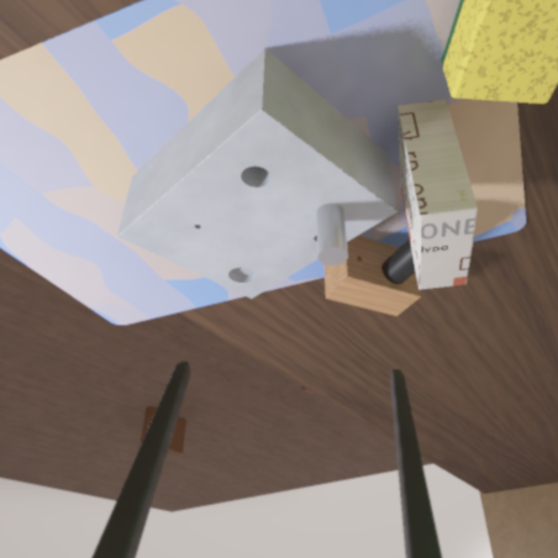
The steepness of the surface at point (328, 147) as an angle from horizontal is 90 deg.
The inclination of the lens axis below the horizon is 34 deg.
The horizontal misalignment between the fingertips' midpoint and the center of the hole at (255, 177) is 0.092 meters.
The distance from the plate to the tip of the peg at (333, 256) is 0.036 meters.
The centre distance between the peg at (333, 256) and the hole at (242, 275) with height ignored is 0.097 meters.
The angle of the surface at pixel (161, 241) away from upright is 90 deg.
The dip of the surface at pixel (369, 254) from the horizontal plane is 90 deg.
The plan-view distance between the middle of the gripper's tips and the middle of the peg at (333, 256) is 0.125 meters.
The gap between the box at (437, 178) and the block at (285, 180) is 0.008 meters.
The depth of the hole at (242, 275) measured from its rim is 0.006 meters.
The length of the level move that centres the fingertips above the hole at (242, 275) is 0.199 meters.
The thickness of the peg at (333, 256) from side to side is 0.019 meters.
